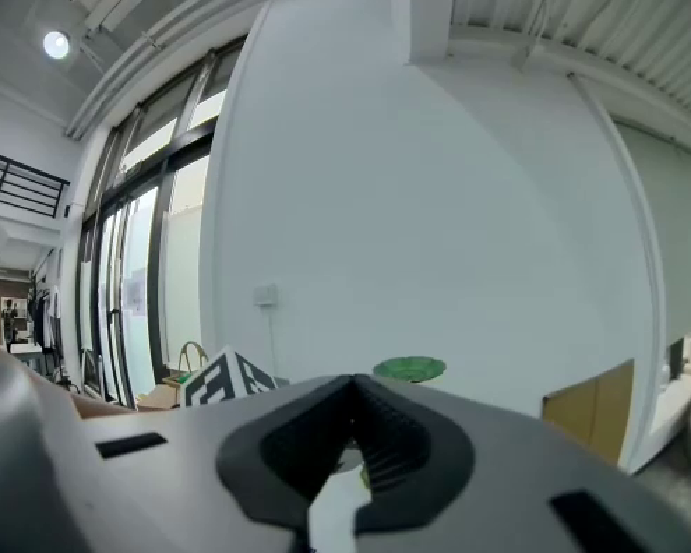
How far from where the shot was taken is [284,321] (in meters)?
0.815

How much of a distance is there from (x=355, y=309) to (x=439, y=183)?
0.583m

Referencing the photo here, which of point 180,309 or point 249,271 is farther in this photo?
point 180,309

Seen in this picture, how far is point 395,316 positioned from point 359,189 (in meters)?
0.508

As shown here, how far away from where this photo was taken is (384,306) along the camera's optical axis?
0.739 m

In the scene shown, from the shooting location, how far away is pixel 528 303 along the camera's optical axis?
62.7 centimetres

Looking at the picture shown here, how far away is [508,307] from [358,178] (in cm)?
76.7

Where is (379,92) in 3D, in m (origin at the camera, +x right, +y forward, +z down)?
(0.155, 0.813, -0.896)

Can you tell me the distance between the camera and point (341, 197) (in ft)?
2.639

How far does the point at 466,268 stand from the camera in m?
0.689

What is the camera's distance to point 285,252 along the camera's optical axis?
32.90 inches

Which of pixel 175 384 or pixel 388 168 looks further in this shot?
pixel 388 168

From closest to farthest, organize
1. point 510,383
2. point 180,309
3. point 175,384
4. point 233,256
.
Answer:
point 175,384, point 510,383, point 233,256, point 180,309

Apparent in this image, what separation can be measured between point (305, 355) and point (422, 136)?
102.6cm

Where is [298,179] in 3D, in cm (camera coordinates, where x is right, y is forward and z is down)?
(-20.9, 85.2, -42.0)

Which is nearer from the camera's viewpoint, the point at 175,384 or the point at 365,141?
the point at 175,384

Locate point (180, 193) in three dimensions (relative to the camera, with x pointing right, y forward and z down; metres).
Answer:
(-1.453, 1.510, -0.711)

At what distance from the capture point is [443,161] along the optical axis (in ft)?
2.403

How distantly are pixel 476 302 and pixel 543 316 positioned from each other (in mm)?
297

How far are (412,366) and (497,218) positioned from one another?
632mm

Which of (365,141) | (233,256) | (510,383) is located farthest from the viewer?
(233,256)

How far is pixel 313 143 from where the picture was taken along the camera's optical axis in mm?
854

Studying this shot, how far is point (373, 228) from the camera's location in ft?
2.522
